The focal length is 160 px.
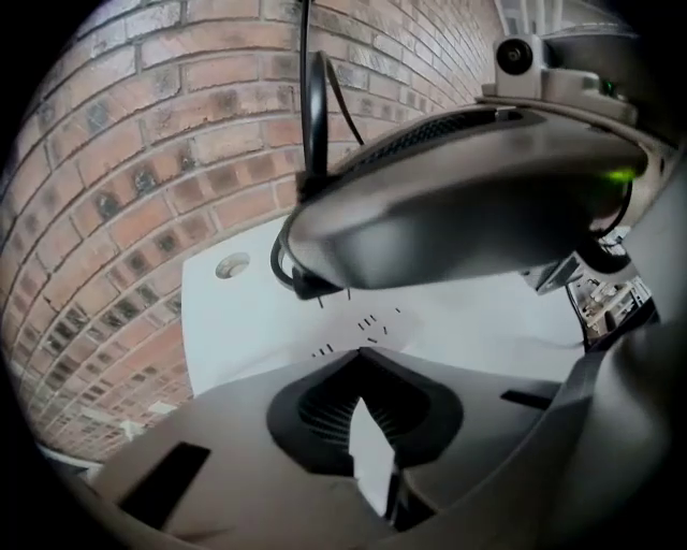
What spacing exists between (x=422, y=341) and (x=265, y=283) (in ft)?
0.641

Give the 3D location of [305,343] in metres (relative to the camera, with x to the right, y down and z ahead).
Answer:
(-0.047, 0.071, 0.144)

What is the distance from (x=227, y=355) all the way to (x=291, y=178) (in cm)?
31.2

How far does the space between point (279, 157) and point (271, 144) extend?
2.9 centimetres

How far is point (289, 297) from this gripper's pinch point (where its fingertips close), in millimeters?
112

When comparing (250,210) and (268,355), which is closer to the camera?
(268,355)

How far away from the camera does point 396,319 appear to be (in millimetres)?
165

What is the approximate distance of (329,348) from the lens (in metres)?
0.141

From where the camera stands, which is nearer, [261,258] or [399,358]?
[399,358]

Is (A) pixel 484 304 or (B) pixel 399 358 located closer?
(B) pixel 399 358

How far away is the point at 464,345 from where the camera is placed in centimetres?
14.1

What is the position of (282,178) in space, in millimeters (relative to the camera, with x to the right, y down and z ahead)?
(-140, -176, 275)

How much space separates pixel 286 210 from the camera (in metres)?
0.319

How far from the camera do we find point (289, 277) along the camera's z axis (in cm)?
18.5

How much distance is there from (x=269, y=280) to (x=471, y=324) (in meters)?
0.253

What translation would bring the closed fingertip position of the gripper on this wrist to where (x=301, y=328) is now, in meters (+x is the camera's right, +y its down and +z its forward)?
(-0.062, 0.006, 0.045)

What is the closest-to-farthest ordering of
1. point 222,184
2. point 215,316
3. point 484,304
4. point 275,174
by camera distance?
point 215,316 < point 484,304 < point 222,184 < point 275,174

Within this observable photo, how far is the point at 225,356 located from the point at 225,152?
0.288m

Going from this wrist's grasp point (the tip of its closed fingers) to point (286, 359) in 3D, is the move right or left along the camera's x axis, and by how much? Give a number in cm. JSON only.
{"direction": "left", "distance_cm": 7.1}

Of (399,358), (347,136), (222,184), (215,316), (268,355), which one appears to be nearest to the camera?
(399,358)

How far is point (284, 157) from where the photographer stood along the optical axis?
253 millimetres

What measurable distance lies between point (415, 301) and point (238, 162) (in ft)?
1.120

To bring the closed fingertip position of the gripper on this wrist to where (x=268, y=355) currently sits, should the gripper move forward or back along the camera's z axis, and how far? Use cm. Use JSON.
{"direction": "forward", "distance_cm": 2.2}

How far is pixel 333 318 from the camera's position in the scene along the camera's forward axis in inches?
6.47

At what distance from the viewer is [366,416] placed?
101 mm

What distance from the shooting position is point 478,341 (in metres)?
0.144

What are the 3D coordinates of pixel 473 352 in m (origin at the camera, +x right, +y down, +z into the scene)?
(0.124, 0.087, 0.135)
